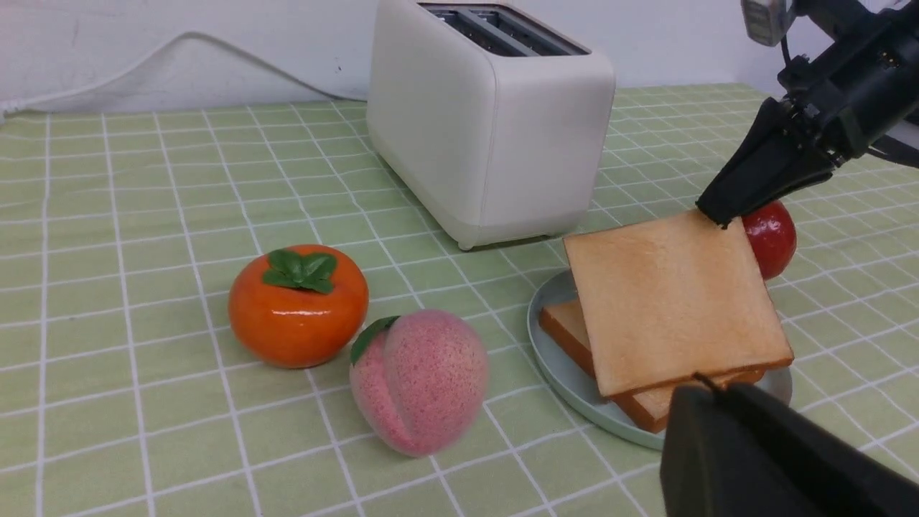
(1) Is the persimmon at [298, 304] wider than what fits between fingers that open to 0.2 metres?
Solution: no
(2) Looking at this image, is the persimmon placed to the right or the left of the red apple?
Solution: left
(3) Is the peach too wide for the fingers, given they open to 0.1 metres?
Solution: no
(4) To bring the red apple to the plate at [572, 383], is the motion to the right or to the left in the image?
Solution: left
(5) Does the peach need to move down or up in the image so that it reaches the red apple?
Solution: up
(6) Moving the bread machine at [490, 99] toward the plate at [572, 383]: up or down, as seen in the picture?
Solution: down
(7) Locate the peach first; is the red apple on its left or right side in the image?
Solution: right
